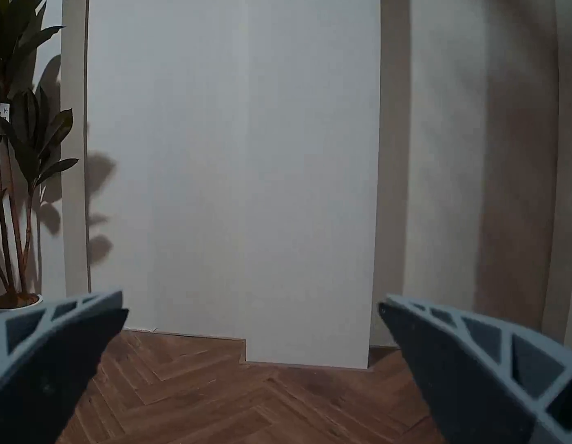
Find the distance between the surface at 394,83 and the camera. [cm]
Approximately 161.7 cm

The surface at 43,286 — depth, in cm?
Approximately 165.0 cm

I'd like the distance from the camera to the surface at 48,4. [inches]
Approximately 56.9 in

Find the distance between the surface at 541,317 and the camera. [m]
Approximately 1.723 m

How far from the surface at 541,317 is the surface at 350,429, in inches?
Approximately 42.1 in

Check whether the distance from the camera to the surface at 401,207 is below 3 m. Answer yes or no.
Yes

